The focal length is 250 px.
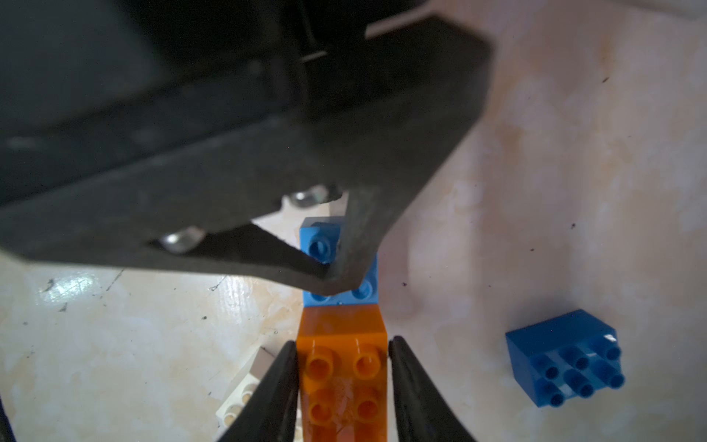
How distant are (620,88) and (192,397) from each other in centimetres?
29.3

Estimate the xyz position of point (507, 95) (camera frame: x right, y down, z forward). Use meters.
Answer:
(0.085, -0.058, 0.129)

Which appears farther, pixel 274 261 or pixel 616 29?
pixel 616 29

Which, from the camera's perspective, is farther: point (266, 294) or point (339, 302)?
point (266, 294)

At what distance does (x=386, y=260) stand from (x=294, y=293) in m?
0.055

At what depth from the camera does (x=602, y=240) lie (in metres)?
0.145

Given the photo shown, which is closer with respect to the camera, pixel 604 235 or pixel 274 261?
pixel 274 261

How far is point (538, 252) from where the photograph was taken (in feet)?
0.474

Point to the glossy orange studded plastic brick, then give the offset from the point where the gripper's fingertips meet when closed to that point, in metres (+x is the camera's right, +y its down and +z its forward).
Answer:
(344, 386), offset (-0.001, 0.007, -0.007)

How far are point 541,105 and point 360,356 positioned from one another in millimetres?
147

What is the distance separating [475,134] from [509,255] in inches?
2.69

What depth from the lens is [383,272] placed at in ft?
0.469

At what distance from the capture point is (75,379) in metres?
0.148

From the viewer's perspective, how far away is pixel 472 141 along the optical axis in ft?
0.434

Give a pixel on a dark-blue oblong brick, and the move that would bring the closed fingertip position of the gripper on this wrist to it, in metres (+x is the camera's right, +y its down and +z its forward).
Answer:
(565, 353), offset (0.120, 0.020, 0.040)

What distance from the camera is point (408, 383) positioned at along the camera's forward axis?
0.235 ft

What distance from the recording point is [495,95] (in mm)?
129

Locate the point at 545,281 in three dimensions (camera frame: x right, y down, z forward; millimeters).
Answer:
(120, 37, 148)

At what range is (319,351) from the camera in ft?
0.281
